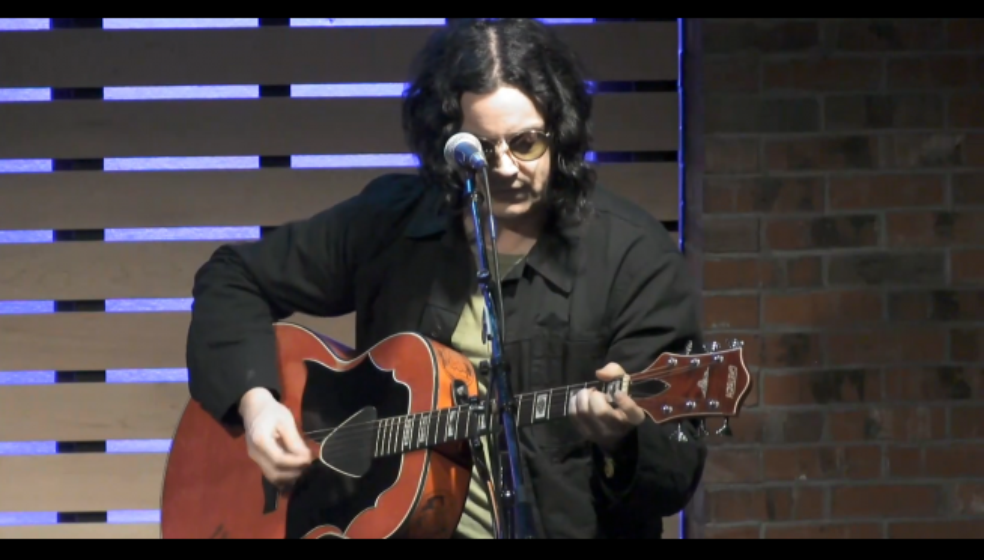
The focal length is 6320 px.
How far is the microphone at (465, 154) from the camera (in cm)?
965.9
